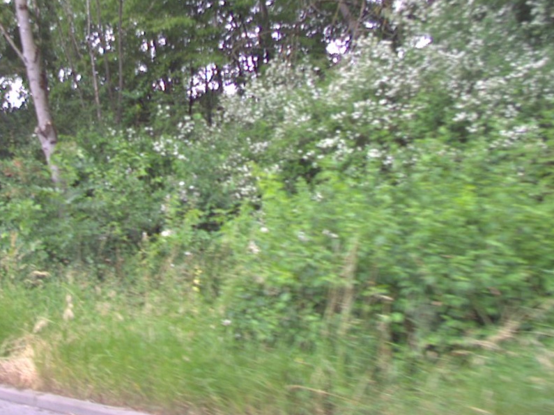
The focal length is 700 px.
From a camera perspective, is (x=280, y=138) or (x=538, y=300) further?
(x=280, y=138)

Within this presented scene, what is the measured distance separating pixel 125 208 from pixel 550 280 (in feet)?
21.3

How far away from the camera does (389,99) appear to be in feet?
39.0

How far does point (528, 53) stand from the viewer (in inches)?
446

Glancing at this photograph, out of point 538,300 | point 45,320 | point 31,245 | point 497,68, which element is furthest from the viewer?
point 497,68

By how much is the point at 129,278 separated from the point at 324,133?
14.3 ft

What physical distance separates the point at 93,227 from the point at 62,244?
0.64 m

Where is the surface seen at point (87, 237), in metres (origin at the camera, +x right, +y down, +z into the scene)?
(-2.47, 0.38, 8.87)

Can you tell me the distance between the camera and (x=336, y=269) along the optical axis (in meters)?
5.93

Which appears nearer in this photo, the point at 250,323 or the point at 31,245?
the point at 250,323

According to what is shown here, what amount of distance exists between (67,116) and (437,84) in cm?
1178

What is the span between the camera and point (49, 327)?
6854 mm

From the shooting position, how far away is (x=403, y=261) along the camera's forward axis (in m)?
5.64

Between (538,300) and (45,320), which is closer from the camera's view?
(538,300)

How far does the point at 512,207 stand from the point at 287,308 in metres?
1.91

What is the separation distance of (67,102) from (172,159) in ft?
33.6

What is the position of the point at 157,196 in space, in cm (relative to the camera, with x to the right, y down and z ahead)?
(-188, -17, 1090)

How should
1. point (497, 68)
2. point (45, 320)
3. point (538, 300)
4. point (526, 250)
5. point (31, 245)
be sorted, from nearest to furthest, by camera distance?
point (538, 300), point (526, 250), point (45, 320), point (31, 245), point (497, 68)

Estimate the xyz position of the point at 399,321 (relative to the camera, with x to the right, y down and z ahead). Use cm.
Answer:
(89, 84, 563)

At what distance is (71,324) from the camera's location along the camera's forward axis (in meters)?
6.89

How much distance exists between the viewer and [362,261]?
19.5 feet

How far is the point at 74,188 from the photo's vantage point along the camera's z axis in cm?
988

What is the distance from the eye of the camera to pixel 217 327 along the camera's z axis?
6236 mm
